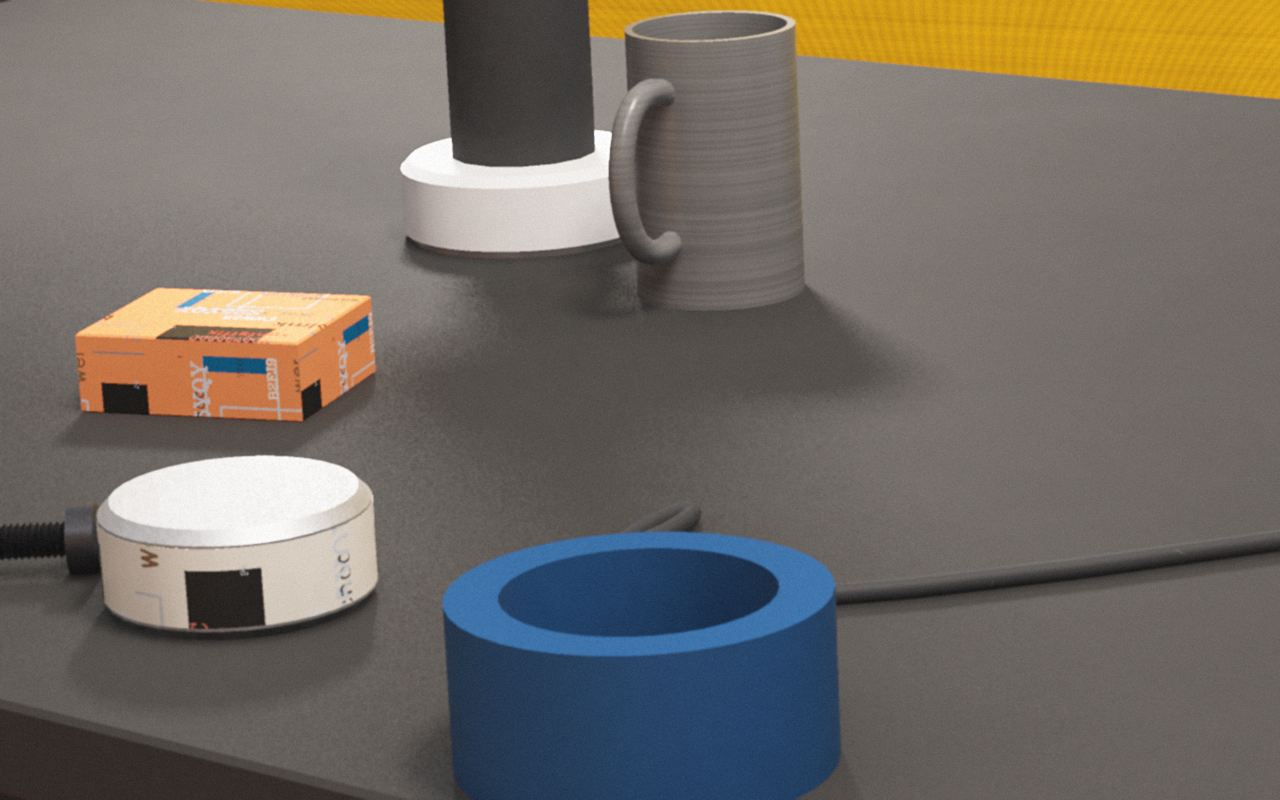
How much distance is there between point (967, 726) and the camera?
1.092 m

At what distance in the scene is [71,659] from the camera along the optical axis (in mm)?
1183

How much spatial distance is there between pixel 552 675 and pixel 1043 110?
931 mm

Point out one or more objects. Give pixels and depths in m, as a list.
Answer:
- box (226, 354): 1.427 m

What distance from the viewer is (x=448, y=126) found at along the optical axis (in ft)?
6.344

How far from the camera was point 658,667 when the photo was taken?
1.017 metres

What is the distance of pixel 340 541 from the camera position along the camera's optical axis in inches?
47.23

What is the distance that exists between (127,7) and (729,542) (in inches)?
50.56

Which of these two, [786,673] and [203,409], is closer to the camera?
[786,673]

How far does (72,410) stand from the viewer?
57.35 inches

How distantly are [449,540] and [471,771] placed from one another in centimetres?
23.3

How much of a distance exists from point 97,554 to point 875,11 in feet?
11.152

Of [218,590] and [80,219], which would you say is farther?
[80,219]

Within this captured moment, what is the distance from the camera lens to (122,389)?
1445 mm

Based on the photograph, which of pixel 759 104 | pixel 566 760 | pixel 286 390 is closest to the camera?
pixel 566 760

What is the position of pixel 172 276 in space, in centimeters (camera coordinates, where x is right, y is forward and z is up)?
(-19.5, 165.5, 5.2)

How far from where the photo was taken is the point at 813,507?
4.254 feet

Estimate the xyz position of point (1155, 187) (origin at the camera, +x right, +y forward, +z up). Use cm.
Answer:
(22.5, 173.0, 9.3)
